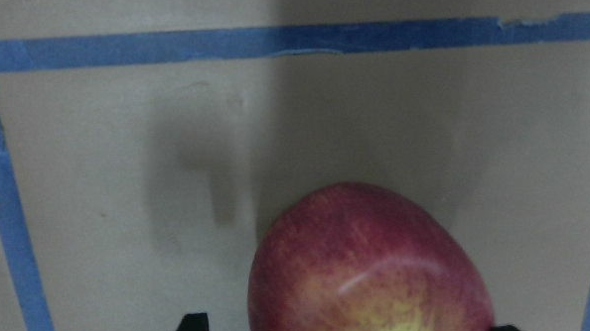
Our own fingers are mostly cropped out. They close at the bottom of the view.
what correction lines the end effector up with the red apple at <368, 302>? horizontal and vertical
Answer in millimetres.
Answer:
Right: 4 millimeters, up: 19 millimeters
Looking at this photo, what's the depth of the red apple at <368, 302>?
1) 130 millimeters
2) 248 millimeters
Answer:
1
